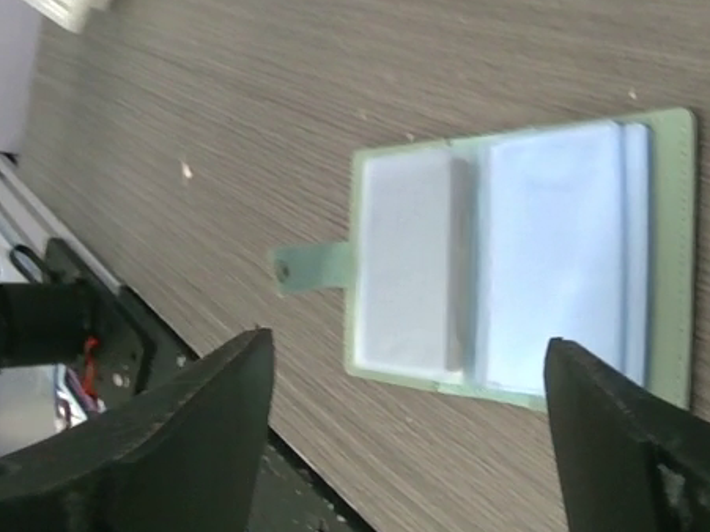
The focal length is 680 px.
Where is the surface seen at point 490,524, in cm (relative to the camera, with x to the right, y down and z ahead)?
(5.4, 10.3, 26.5)

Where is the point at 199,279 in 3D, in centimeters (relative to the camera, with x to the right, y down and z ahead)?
(-9.6, 0.8, 43.5)

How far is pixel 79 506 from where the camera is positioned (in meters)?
0.07

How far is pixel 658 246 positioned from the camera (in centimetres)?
21.4

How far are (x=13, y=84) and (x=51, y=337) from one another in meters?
0.35

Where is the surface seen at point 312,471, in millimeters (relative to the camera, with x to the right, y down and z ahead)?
(-21, 106, 352)

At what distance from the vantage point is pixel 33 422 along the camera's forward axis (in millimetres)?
634

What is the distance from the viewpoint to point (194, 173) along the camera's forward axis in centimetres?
44.3

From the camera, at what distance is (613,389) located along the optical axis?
0.344 ft

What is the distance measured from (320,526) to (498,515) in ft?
0.37

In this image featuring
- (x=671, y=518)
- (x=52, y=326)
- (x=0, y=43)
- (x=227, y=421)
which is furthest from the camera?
(x=0, y=43)

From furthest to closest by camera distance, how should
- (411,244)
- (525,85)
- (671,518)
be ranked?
(411,244) > (525,85) > (671,518)

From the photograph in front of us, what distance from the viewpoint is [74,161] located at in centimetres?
59.1

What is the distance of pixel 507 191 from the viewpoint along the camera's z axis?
0.25 meters

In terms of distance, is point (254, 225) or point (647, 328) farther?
point (254, 225)

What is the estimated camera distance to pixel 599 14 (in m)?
0.23

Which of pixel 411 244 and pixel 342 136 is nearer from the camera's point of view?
pixel 411 244

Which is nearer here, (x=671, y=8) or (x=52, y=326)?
(x=671, y=8)

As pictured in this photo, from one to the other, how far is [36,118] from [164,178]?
266 mm

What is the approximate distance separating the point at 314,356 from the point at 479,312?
0.374 feet

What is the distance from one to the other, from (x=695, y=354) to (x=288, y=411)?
0.710 ft

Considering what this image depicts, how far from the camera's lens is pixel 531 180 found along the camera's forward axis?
241 mm

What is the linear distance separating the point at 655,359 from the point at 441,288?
0.09m
